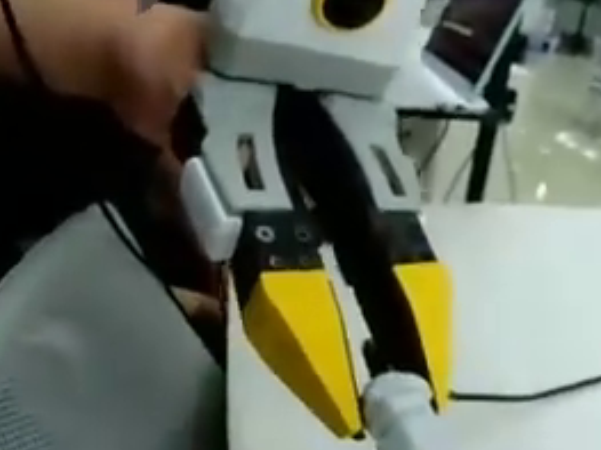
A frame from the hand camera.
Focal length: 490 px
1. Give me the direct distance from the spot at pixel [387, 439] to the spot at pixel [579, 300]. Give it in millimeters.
461 millimeters
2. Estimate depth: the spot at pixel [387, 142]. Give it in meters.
0.187 meters
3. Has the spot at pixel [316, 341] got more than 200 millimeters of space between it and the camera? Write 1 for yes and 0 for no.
0
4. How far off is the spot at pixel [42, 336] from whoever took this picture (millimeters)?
257 millimeters
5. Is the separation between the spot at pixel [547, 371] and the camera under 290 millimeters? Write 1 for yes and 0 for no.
0
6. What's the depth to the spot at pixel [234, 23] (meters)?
0.158 meters
